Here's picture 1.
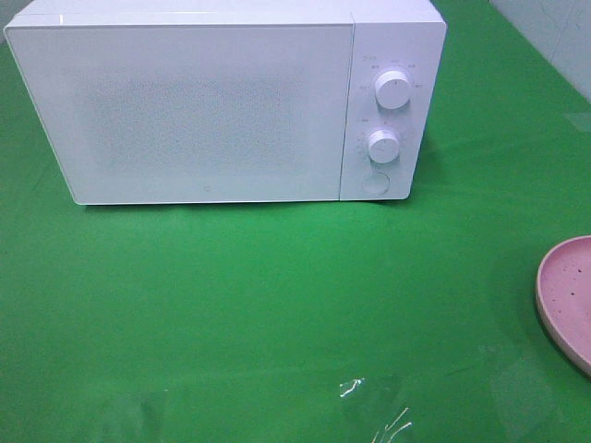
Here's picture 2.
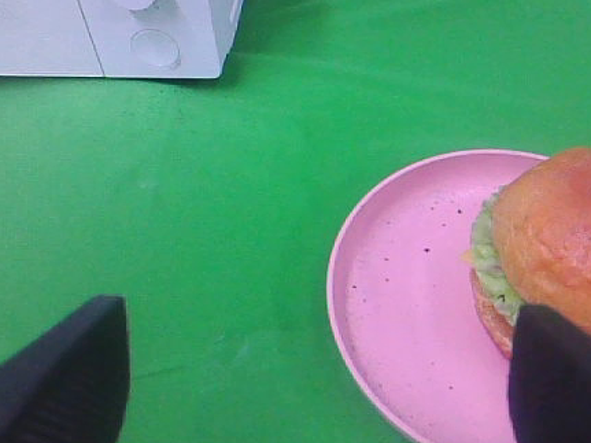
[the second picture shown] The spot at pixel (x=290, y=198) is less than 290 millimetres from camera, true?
Nope.
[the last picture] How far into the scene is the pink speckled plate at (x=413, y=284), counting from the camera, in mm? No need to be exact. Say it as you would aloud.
Four hundred sixteen millimetres.
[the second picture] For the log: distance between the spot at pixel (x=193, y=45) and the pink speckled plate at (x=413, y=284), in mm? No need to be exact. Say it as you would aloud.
Two hundred forty-three millimetres.
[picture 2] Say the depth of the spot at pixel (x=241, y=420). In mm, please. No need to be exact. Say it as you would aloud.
Three hundred seventy-nine millimetres.
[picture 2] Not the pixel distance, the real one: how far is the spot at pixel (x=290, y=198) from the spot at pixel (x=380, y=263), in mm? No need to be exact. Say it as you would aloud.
Eighty-five millimetres.
